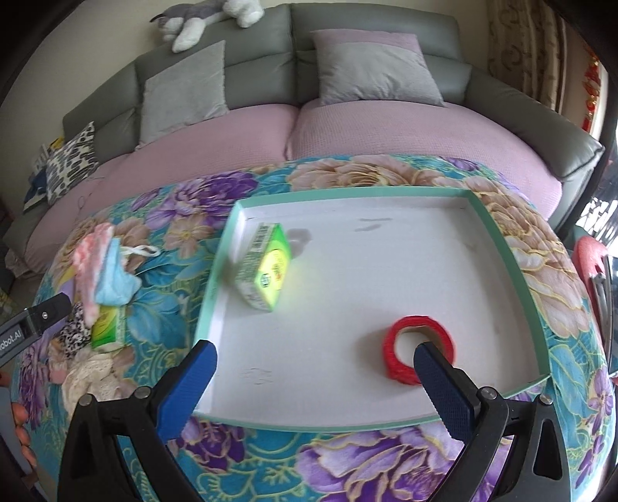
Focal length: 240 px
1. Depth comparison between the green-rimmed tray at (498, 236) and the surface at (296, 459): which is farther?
the green-rimmed tray at (498, 236)
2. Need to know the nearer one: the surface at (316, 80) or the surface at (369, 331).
the surface at (369, 331)
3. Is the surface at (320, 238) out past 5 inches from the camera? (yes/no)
yes
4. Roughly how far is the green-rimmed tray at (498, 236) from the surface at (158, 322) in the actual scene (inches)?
15 inches
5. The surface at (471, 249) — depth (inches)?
9 inches
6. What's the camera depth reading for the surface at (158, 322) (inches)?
8 inches
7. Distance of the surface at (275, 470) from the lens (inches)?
5 inches
